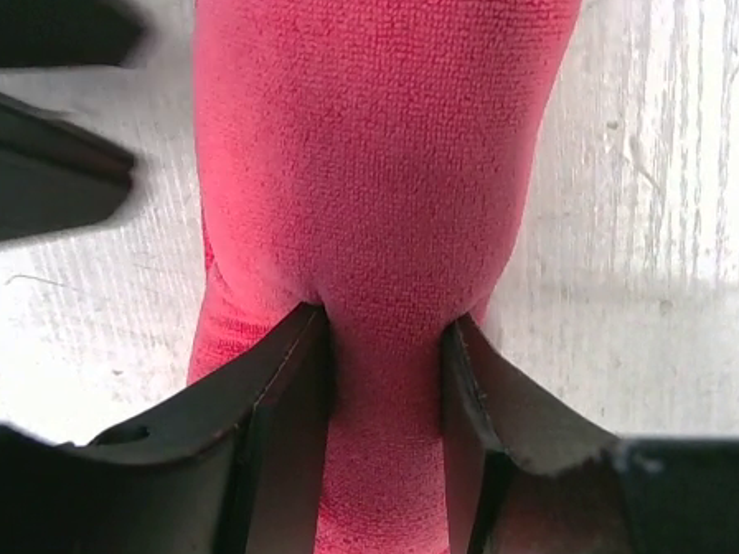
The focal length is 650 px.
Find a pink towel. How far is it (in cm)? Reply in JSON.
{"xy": [386, 18], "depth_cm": 10.9}
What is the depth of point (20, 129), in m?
0.12
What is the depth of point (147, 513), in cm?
4.9
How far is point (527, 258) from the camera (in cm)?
16.7
